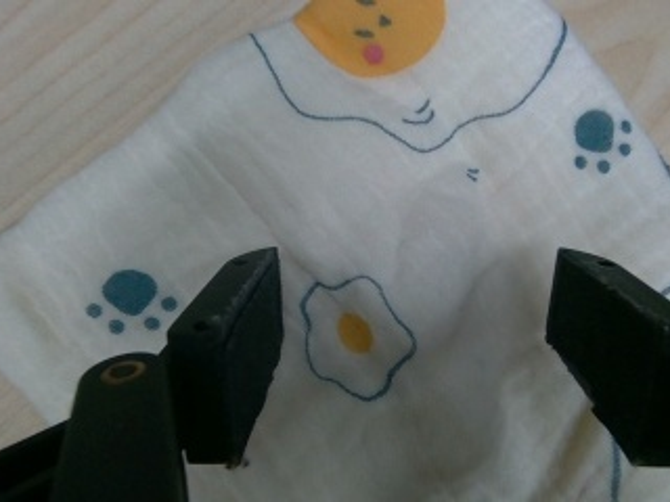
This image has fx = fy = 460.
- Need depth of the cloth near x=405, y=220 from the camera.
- 10.6cm
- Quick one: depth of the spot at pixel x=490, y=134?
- 10.7cm
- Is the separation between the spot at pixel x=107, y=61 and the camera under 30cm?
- yep
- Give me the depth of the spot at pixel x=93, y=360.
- 10.2cm
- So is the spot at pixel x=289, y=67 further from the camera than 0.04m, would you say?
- yep
